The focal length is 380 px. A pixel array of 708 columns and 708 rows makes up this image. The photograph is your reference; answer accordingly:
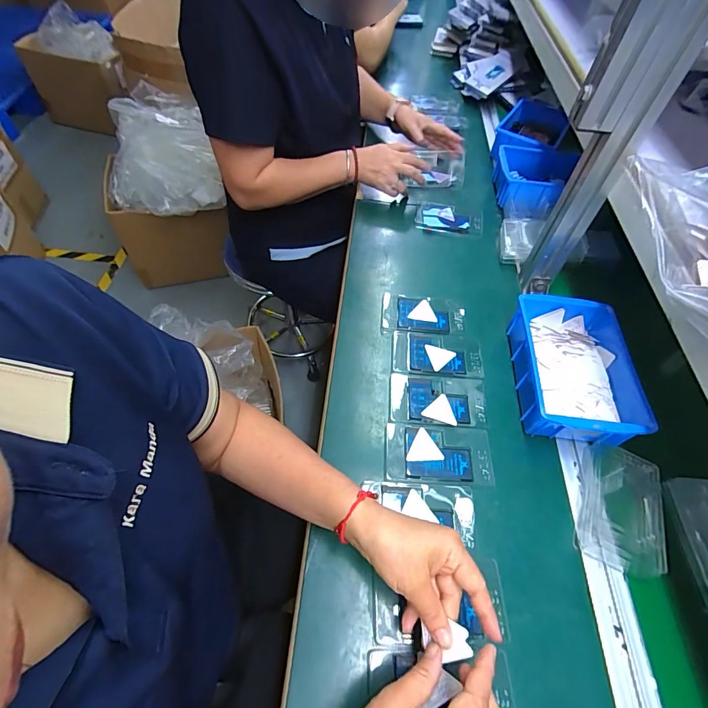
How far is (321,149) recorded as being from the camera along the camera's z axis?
0.711m

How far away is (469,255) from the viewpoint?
2.282ft

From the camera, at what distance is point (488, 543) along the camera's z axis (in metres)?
0.413

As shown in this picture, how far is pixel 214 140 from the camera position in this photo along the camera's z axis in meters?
0.645

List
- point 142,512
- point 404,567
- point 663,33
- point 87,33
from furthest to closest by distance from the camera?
point 87,33, point 663,33, point 404,567, point 142,512

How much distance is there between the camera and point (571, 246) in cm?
56.5

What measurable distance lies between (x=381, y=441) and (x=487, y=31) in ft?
4.133

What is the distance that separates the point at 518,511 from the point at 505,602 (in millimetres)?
96

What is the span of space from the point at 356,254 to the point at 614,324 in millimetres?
421

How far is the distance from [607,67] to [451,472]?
0.470m

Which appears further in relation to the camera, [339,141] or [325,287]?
[325,287]

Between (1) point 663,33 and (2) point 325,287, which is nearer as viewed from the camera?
(1) point 663,33

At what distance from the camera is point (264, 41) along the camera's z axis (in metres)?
0.567

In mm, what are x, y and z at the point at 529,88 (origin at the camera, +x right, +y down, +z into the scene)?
(477, -722, 1036)

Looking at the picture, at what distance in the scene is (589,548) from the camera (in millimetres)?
414

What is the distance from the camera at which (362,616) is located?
1.231 ft

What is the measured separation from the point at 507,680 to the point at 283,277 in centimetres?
76.9

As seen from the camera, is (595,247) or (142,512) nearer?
(142,512)

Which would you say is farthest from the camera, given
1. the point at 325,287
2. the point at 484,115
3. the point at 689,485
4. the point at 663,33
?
the point at 484,115

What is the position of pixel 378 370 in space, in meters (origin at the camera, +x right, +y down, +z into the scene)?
(0.035, 0.023, 0.541)

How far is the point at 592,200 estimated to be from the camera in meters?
0.507

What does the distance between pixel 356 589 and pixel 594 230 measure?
714mm

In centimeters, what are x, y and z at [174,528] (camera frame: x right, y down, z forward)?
(-13.7, 13.3, 29.2)
